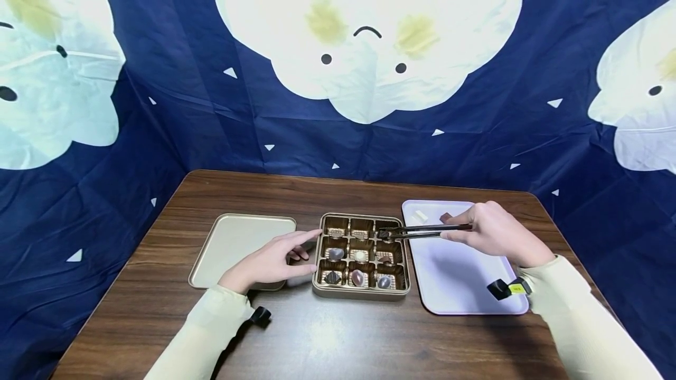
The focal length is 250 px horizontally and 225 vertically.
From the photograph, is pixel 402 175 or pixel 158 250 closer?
pixel 158 250

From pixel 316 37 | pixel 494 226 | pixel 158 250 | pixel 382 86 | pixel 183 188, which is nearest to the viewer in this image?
pixel 494 226

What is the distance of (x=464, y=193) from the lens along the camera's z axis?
715 millimetres

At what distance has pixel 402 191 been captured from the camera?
0.700 metres

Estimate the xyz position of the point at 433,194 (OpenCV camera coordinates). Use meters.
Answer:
(0.246, 0.016, 0.700)

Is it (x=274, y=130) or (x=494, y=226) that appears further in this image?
(x=274, y=130)

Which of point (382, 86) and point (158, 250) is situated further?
point (158, 250)

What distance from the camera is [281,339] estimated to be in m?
0.435

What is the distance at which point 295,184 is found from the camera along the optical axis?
694mm

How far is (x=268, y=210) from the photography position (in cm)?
62.0

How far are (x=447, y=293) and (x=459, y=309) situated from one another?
0.036 metres

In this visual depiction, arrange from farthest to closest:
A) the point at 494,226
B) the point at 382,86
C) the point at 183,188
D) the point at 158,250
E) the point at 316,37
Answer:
the point at 183,188
the point at 158,250
the point at 382,86
the point at 316,37
the point at 494,226

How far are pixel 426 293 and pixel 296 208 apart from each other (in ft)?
1.203

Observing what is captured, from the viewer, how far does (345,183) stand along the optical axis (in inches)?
27.91

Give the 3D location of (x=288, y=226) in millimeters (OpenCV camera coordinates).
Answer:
(-136, 96, 580)

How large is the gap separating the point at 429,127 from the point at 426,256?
0.322 metres

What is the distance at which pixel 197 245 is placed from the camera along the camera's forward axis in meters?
0.547

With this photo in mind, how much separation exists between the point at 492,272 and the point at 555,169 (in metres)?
0.361

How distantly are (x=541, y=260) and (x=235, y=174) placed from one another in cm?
70.0

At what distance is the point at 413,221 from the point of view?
2.059 ft

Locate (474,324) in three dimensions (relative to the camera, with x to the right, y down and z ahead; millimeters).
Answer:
(247, 289, 480)

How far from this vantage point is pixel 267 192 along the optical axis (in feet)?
2.181

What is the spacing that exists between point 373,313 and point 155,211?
0.545 m
